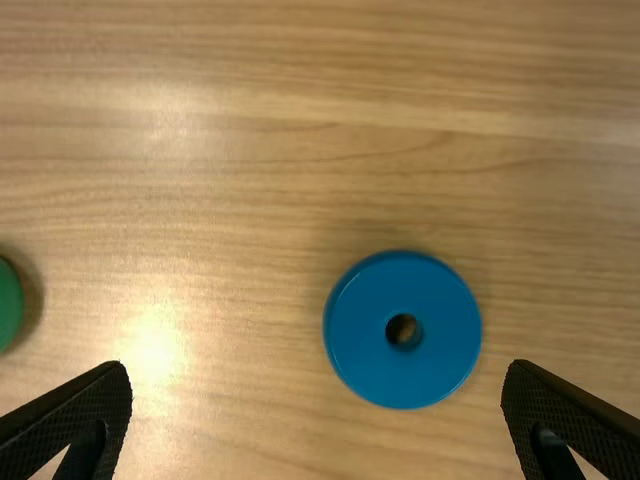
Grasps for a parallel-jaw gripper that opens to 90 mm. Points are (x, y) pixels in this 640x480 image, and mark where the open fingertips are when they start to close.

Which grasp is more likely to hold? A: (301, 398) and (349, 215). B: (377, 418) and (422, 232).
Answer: B

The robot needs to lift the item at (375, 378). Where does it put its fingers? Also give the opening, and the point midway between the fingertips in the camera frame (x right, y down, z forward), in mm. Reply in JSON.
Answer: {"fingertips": [[323, 387], [470, 258]], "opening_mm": 88, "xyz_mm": [37, 37, 174]}

